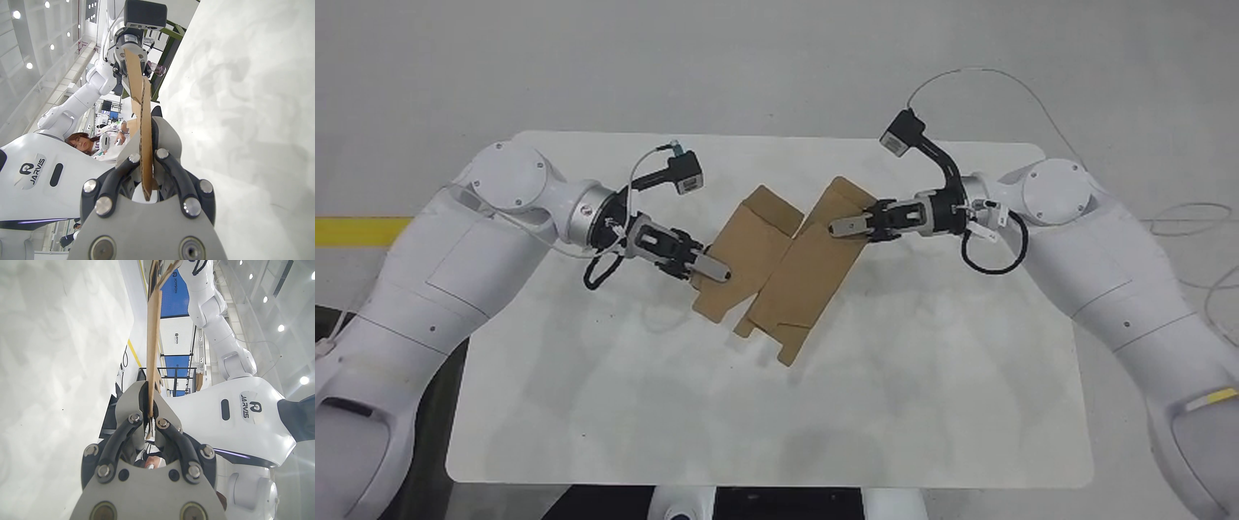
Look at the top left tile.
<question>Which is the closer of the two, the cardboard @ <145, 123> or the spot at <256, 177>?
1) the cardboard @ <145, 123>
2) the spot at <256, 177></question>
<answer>1</answer>
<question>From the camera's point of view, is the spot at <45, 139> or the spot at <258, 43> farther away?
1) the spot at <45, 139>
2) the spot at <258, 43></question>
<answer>1</answer>
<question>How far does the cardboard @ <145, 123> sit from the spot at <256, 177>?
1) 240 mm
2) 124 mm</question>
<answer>1</answer>
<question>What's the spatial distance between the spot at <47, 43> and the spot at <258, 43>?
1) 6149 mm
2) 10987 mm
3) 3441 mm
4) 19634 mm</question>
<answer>1</answer>
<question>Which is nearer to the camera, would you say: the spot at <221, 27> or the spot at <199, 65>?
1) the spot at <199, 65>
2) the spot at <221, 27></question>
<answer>2</answer>
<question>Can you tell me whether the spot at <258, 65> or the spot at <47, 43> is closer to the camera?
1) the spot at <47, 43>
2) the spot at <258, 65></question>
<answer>2</answer>
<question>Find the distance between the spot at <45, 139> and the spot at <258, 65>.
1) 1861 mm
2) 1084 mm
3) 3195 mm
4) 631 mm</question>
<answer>4</answer>
